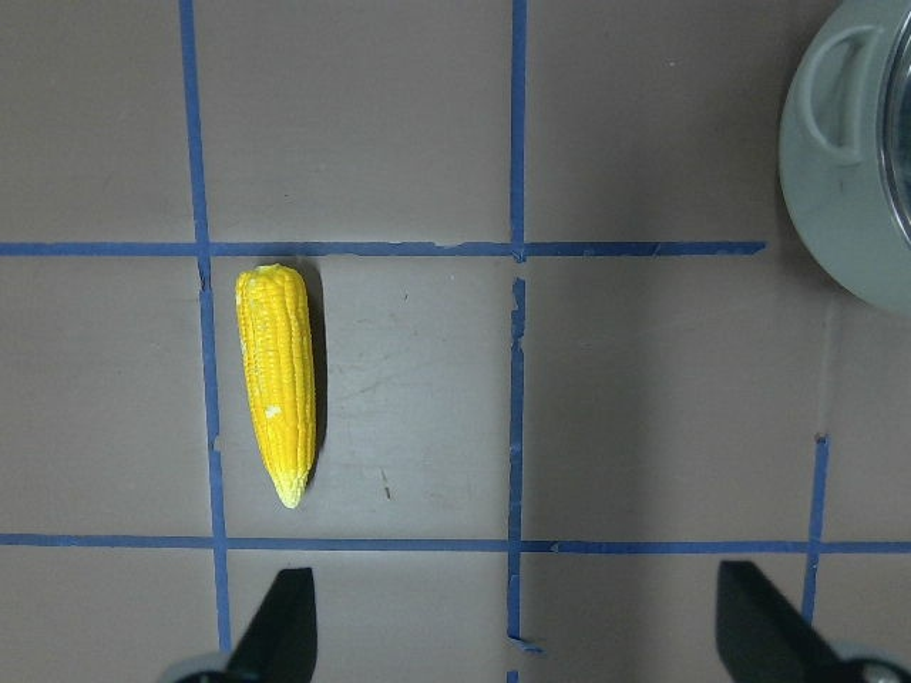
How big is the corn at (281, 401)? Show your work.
Real size: about 18.7 cm
Opposite edges: (268, 267), (292, 507)
Size in the image = sqrt((292 - 268)^2 + (507 - 267)^2) = 241 px
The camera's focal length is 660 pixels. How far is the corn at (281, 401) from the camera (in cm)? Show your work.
Depth = focal length * real size / size in the image = 660 * 18.7 / 241 = 51.2 cm
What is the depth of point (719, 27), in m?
0.461
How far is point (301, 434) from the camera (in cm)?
49.0
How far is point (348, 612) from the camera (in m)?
0.543
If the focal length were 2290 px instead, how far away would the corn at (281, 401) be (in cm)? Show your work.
Depth = focal length * real size / size in the image = 2290 * 18.7 / 241 = 177.7 cm
